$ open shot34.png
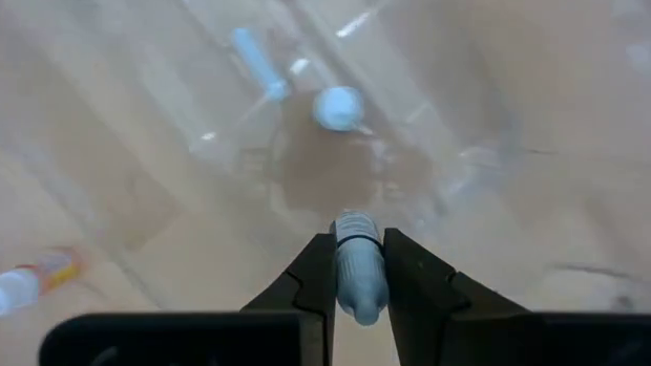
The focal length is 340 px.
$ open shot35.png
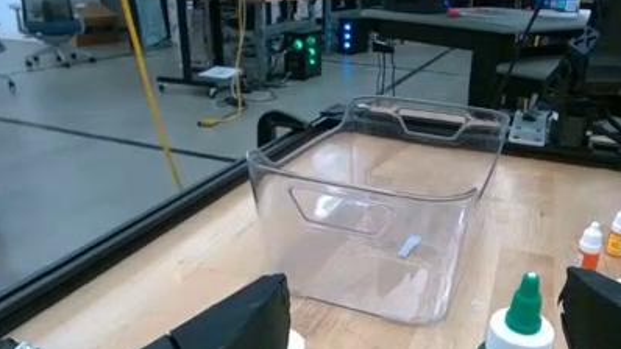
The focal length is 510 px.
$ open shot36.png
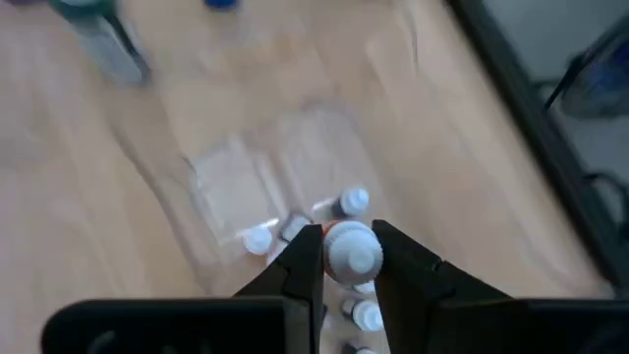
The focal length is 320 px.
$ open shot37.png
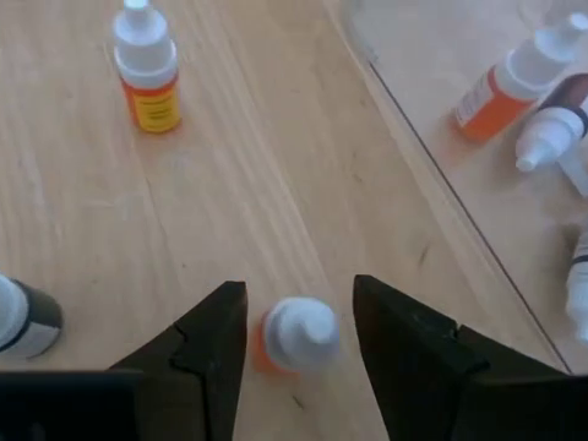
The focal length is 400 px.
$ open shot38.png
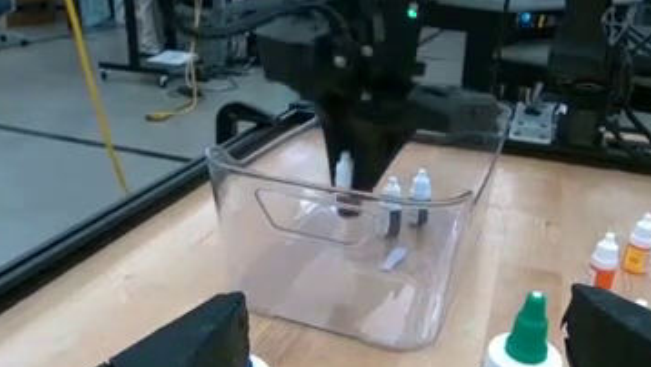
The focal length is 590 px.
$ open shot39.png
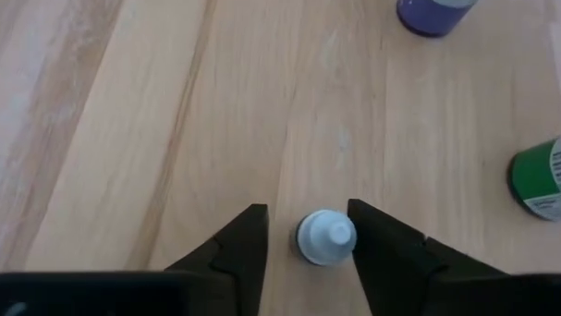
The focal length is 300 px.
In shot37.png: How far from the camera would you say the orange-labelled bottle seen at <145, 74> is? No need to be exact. 11 cm
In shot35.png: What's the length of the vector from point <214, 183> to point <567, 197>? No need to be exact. 41 cm
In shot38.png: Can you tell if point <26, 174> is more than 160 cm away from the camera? yes
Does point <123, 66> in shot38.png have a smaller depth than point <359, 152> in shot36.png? no
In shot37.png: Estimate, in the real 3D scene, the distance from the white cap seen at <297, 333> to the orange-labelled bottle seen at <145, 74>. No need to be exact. 8 cm
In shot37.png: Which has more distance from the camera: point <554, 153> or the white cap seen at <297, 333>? point <554, 153>
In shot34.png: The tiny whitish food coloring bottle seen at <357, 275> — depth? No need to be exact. 9 cm
